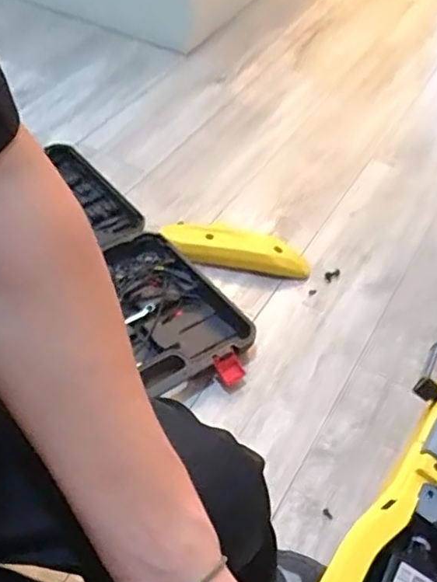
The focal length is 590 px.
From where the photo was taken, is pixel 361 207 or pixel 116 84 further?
pixel 116 84

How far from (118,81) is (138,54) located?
0.096 metres

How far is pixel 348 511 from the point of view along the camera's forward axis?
84.4cm

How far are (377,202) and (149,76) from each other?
0.702m

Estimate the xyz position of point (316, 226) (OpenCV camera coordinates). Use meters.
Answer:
(0.203, -0.130, 1.291)

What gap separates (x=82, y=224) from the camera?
1.023ft

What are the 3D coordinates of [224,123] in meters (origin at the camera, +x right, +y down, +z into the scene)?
(0.009, -0.379, 1.423)

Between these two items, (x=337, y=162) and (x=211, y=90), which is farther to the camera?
(x=211, y=90)

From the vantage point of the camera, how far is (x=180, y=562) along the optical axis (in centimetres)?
28.4

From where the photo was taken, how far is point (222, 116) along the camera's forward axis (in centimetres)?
142.5

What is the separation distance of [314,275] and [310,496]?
470 mm

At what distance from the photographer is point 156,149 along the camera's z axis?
164.8 cm

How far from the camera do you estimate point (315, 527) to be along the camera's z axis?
0.820m

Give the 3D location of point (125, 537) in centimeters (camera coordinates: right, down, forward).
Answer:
(-4.7, 12.5, 28.3)

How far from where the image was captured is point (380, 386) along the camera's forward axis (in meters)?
0.997

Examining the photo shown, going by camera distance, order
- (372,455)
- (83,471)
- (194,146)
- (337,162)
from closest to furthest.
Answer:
(83,471)
(372,455)
(337,162)
(194,146)

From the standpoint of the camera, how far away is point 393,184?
4.262 feet

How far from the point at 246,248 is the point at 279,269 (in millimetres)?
75

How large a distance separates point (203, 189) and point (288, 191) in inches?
8.11

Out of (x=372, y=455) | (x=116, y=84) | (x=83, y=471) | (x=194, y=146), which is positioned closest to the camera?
(x=83, y=471)

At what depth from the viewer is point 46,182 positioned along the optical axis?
303mm

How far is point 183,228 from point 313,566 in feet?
2.225

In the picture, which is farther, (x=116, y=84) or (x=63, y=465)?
(x=116, y=84)
